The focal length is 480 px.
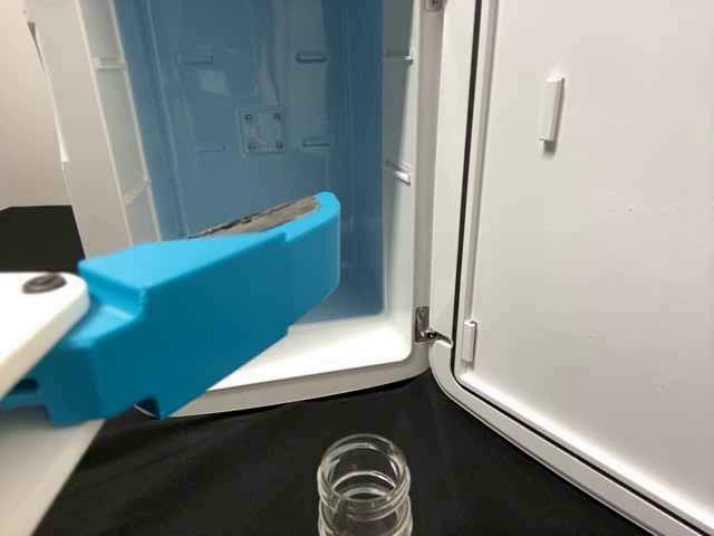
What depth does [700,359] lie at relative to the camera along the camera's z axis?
0.25m

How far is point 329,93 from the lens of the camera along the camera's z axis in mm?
538

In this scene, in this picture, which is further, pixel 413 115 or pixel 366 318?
pixel 366 318

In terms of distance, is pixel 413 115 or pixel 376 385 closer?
pixel 413 115

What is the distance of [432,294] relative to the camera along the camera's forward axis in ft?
1.31

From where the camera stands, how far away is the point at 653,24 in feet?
0.76

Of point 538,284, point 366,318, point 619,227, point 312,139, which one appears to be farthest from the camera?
point 312,139

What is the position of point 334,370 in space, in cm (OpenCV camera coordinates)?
(-1.6, 8.8, 42.3)

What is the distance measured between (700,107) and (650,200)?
0.05 meters

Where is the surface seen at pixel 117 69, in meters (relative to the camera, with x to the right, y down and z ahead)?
(-0.171, -0.145, 0.358)

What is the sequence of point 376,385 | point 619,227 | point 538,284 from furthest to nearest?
1. point 376,385
2. point 538,284
3. point 619,227

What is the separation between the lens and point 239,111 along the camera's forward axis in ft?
1.71

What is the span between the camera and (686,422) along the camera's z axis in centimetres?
26.4

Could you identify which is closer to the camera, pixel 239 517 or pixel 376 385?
pixel 239 517

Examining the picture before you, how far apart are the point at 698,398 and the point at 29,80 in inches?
46.89

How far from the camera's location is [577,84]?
10.47 inches

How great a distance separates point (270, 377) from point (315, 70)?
327 mm

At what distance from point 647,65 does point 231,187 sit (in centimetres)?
42.0

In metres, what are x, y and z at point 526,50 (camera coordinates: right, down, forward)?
(0.101, -0.127, 0.285)

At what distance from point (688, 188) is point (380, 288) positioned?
0.980ft

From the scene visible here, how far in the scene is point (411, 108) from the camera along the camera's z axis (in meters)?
0.36

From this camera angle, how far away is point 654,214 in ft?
0.83

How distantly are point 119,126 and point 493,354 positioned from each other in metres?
0.32
